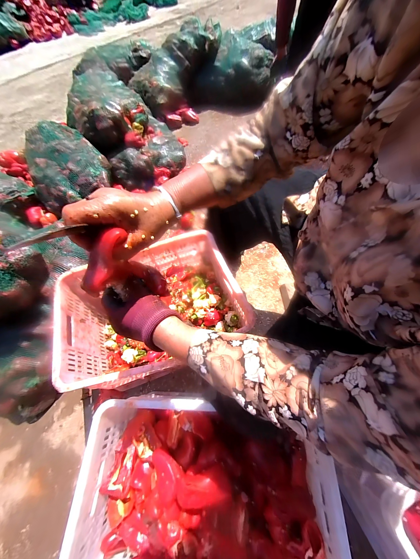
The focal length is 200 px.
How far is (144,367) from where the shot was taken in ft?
1.551

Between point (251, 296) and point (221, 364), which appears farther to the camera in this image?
point (251, 296)

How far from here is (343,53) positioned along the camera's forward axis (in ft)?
0.587

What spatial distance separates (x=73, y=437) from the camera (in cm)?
67.0

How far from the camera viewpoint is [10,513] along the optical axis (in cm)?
59.6

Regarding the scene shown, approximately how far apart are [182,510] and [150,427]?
0.179 m

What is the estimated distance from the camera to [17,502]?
0.606 metres

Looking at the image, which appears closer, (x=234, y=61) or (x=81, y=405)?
(x=81, y=405)

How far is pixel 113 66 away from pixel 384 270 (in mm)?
1978

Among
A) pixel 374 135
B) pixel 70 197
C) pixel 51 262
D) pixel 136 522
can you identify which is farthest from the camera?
pixel 70 197

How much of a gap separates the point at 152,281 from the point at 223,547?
55.1 cm

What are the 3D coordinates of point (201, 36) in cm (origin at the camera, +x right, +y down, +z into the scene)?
(-4.7, -142.4, 114.3)

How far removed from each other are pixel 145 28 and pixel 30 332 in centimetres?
256.0

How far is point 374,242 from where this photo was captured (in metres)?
0.196

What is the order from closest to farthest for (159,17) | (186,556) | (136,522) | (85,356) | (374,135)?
(374,135) < (186,556) < (136,522) < (85,356) < (159,17)

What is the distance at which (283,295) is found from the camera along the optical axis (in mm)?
840

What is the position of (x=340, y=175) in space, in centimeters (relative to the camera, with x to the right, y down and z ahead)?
(15.4, -12.3, 23.0)

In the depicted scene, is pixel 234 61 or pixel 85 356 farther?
pixel 234 61

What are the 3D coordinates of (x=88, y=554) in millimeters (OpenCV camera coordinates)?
(-256, 581, 412)

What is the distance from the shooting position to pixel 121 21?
1.658m

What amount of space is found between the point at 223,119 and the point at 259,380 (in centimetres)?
168.0

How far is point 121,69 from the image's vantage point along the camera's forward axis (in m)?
1.297

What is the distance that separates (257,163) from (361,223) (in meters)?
0.161
